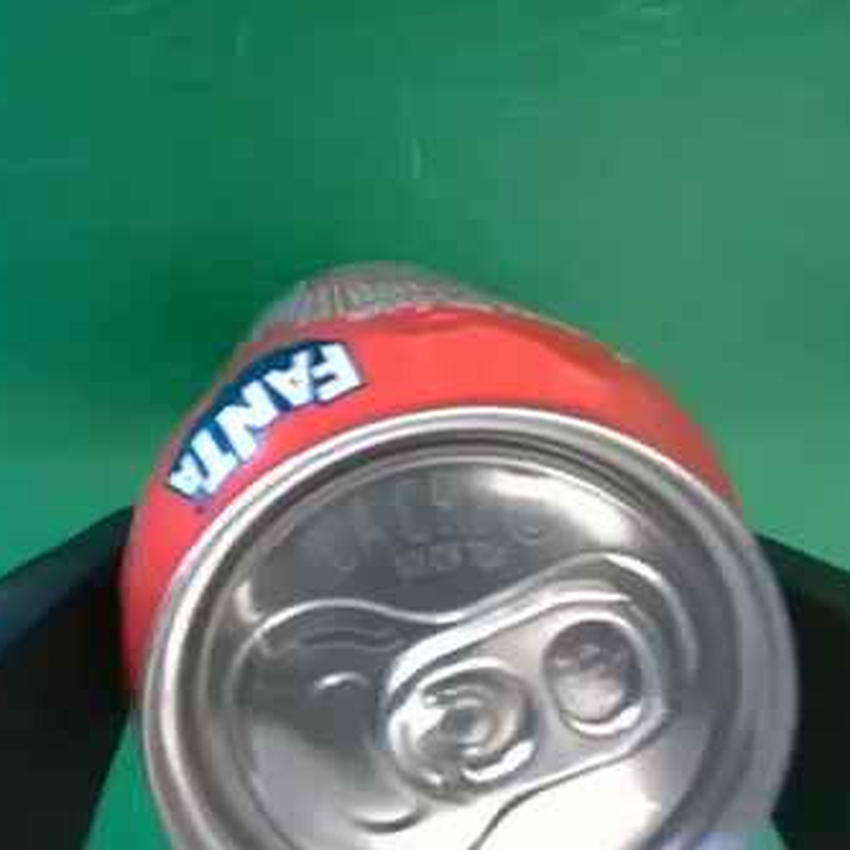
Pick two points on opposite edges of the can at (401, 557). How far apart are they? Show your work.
True size: about 5.9 cm
Edges: (126, 557), (761, 557)
Size in pixels = 761 - 126 = 635 px
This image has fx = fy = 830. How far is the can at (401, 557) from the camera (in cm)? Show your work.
Depth = focal length * true size / size in pixels = 830 * 5.9 / 635 = 7.7 cm
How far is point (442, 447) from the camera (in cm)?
7.1
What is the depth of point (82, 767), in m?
0.082
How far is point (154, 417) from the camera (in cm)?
18.7
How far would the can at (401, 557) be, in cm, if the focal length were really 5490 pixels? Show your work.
Depth = focal length * true size / size in pixels = 5490 * 5.9 / 635 = 51.0 cm
